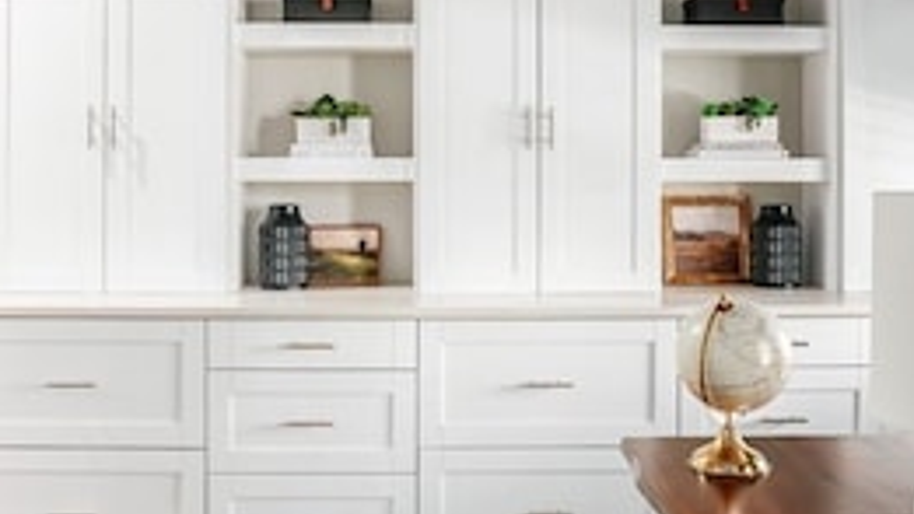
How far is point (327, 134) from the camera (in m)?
3.748
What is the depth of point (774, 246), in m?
3.742
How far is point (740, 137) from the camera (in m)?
3.781
